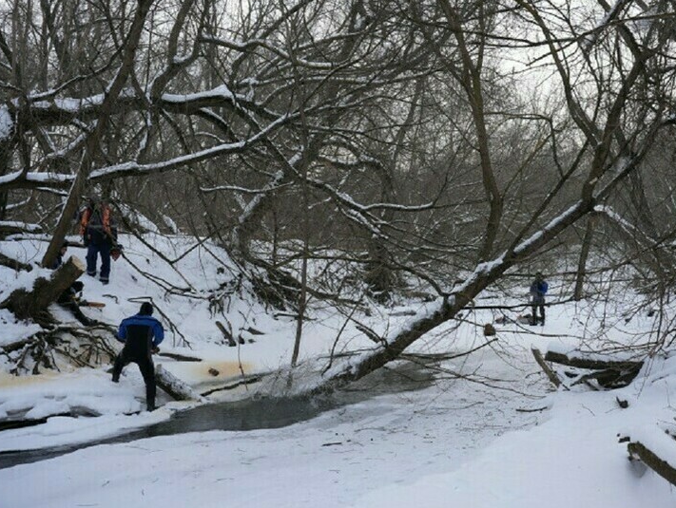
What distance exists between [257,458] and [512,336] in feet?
36.7

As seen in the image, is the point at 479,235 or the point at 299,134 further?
the point at 479,235

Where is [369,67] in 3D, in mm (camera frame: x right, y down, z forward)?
(463, -2749, 10191)

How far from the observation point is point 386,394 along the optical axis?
11.3m

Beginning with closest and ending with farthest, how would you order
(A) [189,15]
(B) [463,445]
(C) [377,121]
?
(B) [463,445] → (A) [189,15] → (C) [377,121]

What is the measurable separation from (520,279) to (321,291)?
4.08 metres

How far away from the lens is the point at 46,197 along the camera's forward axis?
15.6m

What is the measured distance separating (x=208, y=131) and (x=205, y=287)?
4.11 metres

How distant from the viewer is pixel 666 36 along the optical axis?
6.88 m

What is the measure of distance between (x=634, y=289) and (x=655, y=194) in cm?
372

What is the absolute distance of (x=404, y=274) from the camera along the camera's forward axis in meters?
12.9

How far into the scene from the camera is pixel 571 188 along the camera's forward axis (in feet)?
47.4

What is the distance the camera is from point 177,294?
1606 centimetres

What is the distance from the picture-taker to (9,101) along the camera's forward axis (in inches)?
393

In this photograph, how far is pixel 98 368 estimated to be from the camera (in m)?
11.7

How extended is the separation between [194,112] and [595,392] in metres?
7.46

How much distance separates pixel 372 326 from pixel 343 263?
2372 millimetres

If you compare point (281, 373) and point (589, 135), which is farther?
point (281, 373)

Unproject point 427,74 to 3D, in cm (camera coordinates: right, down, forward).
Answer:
(126, -254, 977)

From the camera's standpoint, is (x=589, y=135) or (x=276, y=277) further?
(x=276, y=277)

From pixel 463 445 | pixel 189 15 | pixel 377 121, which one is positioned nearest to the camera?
pixel 463 445

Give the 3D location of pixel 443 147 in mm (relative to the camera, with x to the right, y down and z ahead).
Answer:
(1998, -2016, 13073)

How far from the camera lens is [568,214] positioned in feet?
28.4
